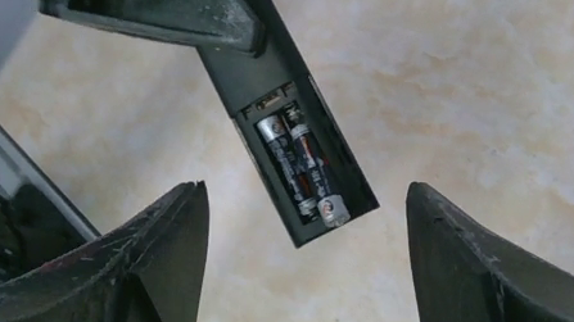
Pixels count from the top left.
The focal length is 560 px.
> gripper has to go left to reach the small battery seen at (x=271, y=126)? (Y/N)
Y
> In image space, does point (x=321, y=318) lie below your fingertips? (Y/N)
Y
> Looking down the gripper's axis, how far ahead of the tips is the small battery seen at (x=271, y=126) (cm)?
6.3 centimetres
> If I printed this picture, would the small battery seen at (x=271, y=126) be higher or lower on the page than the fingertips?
higher
